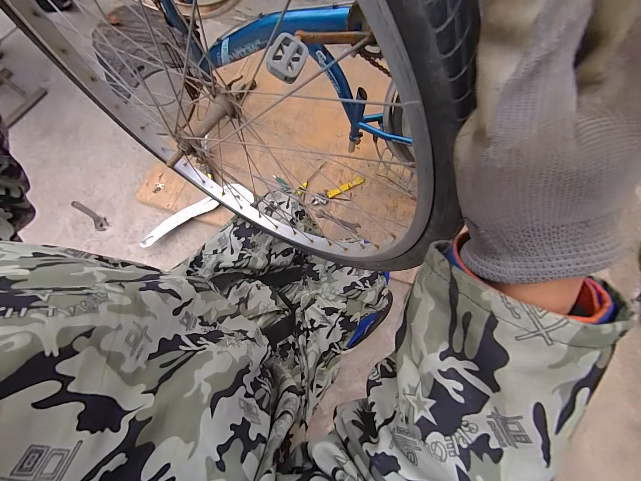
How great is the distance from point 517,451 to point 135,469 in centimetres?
20.3

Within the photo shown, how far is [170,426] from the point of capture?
0.570 feet

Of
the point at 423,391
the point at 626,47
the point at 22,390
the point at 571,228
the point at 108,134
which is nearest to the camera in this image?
the point at 626,47

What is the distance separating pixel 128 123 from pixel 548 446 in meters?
0.66

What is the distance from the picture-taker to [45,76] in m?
1.28

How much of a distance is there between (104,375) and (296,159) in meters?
1.10

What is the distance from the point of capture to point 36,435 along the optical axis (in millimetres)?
126

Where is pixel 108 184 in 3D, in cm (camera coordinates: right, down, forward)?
(-86.6, -22.8, 114.0)

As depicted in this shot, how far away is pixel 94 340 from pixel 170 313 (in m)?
0.08

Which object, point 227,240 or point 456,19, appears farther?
point 227,240

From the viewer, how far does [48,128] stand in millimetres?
1197

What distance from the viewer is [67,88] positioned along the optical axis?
1.26 m

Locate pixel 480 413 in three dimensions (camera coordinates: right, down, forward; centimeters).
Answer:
(8.5, 9.2, 14.8)

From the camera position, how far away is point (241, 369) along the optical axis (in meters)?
0.25

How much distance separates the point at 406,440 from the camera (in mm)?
198

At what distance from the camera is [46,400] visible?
0.13 metres

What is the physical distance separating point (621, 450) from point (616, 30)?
132.2 cm

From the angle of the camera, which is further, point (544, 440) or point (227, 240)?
point (227, 240)

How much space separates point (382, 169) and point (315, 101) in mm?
453

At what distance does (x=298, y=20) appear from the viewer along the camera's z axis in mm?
636

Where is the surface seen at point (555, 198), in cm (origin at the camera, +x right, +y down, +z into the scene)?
(8.3, -1.5, 9.8)

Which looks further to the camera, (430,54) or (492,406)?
(492,406)

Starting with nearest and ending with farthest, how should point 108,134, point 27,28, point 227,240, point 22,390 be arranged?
point 22,390 → point 27,28 → point 227,240 → point 108,134
